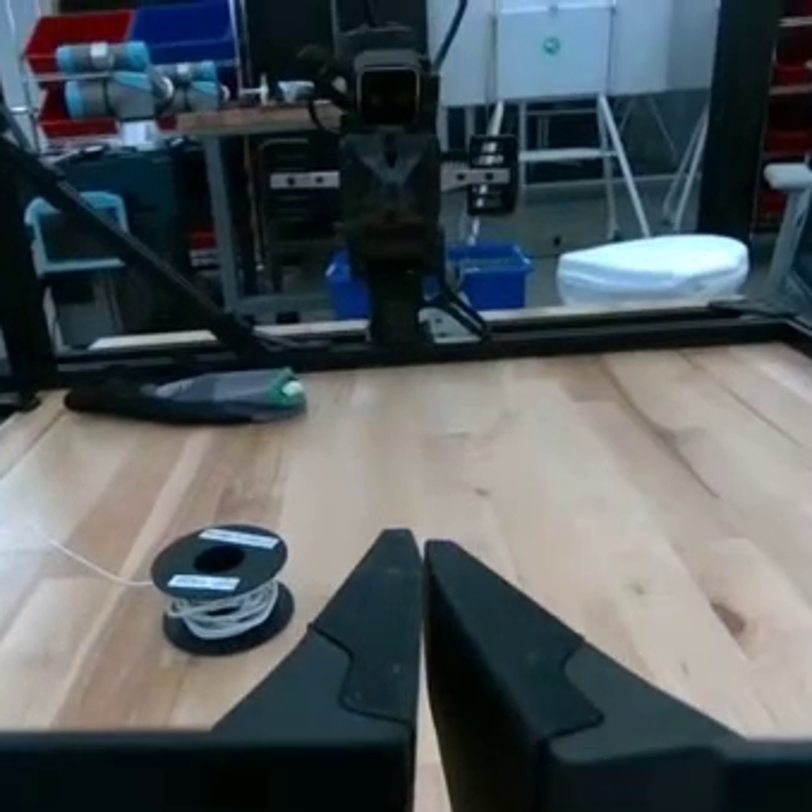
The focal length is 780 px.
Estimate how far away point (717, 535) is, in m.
0.430
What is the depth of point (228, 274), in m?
2.636
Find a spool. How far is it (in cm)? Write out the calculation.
Location: (219, 564)
Opposite edges: (172, 602), (279, 576)
Apparent size = sqrt((279 - 172)**2 + (602 - 576)**2) = 110 px
Actual size ~ 5.1 cm
Distance = focal length * actual size / apparent size = 780 * 5.1 / 110 = 36.2 cm
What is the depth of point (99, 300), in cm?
266.4
